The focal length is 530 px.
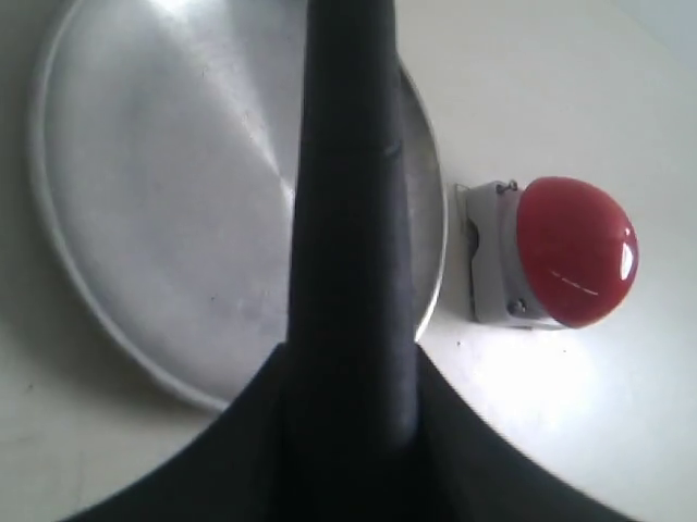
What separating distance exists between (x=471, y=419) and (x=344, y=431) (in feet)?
0.07

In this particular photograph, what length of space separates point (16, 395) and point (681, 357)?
0.56 metres

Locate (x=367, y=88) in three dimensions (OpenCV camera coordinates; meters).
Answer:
(0.003, -0.024, 0.086)

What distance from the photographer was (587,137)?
0.48 meters

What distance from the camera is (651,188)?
559 millimetres

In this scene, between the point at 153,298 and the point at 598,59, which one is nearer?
the point at 153,298

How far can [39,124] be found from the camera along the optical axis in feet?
0.55

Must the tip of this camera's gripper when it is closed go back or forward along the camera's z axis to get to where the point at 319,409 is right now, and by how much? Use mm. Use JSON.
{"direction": "back", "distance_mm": 45}

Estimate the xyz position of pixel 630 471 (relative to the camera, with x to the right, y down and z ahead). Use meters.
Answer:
(0.217, 0.180, 0.414)

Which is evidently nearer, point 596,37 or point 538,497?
point 538,497

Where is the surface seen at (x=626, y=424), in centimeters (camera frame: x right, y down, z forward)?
(22.0, 14.8, 42.6)

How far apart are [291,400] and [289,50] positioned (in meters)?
0.20

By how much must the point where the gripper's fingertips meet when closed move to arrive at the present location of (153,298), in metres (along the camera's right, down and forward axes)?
(-0.070, -0.010, 0.071)

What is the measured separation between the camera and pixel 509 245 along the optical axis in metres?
0.30

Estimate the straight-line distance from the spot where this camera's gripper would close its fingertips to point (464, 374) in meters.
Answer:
0.20

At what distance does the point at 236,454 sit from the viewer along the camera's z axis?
72 millimetres

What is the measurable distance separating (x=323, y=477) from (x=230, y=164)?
17.5 centimetres

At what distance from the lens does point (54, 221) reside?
0.541 feet

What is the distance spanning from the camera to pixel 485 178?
1.165ft

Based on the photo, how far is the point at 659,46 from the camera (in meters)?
0.66

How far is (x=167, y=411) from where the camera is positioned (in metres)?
0.19

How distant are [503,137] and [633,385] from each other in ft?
0.78

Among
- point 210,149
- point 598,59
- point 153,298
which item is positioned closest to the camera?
point 153,298

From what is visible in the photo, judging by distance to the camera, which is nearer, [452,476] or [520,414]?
[452,476]

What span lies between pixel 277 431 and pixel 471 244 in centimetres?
26.5

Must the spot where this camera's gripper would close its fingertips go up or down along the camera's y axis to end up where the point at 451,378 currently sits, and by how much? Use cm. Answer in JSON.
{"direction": "down", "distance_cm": 4.7}

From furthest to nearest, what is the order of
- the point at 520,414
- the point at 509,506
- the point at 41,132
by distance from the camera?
the point at 520,414 → the point at 41,132 → the point at 509,506
